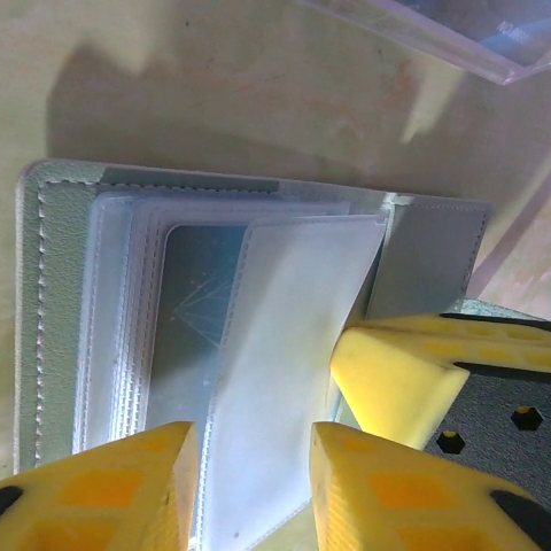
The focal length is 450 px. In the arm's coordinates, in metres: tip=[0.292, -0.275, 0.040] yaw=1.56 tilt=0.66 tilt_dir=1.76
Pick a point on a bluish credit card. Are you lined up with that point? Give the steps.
Bluish credit card: pixel (193, 304)
Where the gripper would land if lowered straight down: (216, 383)
Gap right in the image ≈ -0.006 m
Gap up in the image ≈ 0.023 m
Image right, in the arm's axes = (cos(yaw), sin(yaw)) = (cos(1.56), sin(1.56)) = (0.011, 1.000)
Image up, in the arm's axes = (-sin(yaw), cos(yaw)) = (-1.000, 0.011)
Move = gap right × image right + gap up × image up = -0.006 × (0.011, 1.000) + 0.023 × (-1.000, 0.011) = (-0.023, -0.006) m
Goal = tip + move = (0.292, -0.275) + (-0.023, -0.006) = (0.269, -0.281) m
Length of the move = √((-0.023)² + (-0.006)²) = 0.024 m
Lined up (within 0.02 m)? 0.024 ≥ 0.02, so no
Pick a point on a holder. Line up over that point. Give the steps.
Holder: pixel (53, 287)
Where the gripper would land if lowered straight down: (216, 383)
Gap right in the image ≈ -0.031 m
Gap up in the image ≈ 0.032 m
Image right, in the arm's axes = (cos(yaw), sin(yaw)) = (cos(1.56), sin(1.56)) = (0.011, 1.000)
Image up, in the arm's axes = (-sin(yaw), cos(yaw)) = (-1.000, 0.011)
Move = gap right × image right + gap up × image up = -0.031 × (0.011, 1.000) + 0.032 × (-1.000, 0.011) = (-0.032, -0.031) m
Goal = tip + move = (0.292, -0.275) + (-0.032, -0.031) = (0.260, -0.306) m
Length of the move = √((-0.032)² + (-0.031)²) = 0.045 m
Already lined up (within 0.02 m)? 0.045 ≥ 0.02, so no
